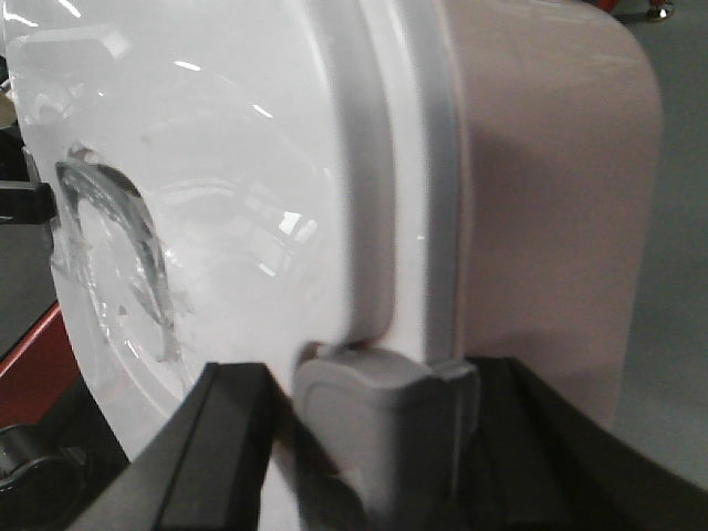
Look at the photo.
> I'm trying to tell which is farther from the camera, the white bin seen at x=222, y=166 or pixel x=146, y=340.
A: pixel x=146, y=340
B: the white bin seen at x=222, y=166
A
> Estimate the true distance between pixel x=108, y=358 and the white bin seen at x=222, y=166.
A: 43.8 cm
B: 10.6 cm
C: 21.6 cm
C
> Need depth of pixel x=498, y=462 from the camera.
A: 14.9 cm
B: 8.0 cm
B
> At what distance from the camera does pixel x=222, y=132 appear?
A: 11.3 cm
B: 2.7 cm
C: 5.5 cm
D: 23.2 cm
A
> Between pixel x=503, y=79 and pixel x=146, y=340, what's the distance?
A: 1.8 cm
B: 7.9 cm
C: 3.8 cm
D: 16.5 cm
D
